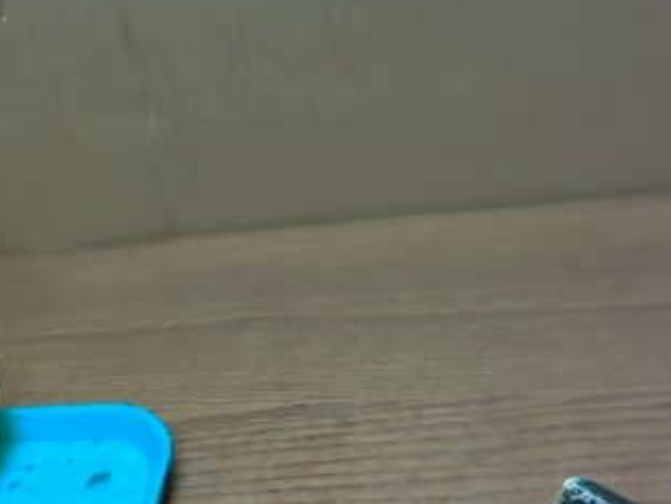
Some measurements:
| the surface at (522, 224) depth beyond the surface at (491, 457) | 23.3 cm. |
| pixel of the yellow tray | Yellow tray not visible. |
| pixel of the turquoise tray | (90, 483) |
